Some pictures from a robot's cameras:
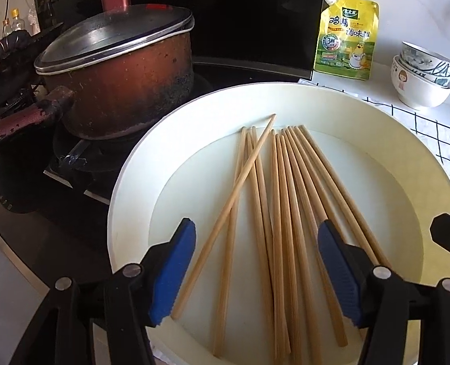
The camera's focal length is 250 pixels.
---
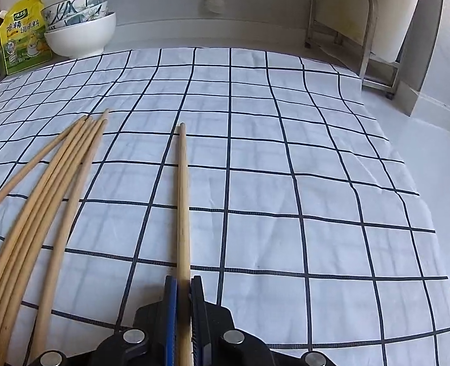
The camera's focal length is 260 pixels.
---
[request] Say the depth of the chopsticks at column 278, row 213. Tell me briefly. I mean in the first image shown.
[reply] Roughly 8.2 inches from the viewpoint.
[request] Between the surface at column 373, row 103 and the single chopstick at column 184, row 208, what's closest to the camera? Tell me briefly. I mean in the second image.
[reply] Looks like the single chopstick at column 184, row 208.
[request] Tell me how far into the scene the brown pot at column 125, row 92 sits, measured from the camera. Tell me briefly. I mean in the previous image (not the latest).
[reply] 8.0 inches.
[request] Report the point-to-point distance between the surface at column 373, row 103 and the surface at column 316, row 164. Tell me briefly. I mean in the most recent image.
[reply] That's roughly 8.4 inches.
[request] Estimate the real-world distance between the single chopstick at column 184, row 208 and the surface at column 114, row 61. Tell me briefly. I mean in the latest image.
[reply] I'd say 11.4 inches.
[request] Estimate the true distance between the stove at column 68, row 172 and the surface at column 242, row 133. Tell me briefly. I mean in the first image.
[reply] ~8.0 inches
